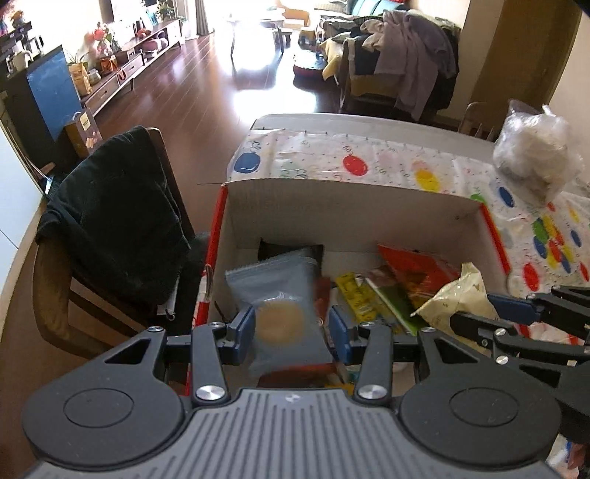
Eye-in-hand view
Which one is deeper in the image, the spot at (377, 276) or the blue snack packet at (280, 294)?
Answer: The spot at (377, 276).
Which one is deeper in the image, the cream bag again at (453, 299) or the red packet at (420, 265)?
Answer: The red packet.
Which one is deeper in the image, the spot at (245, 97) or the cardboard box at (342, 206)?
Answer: The spot at (245, 97).
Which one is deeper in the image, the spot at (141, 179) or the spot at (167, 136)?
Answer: The spot at (167, 136).
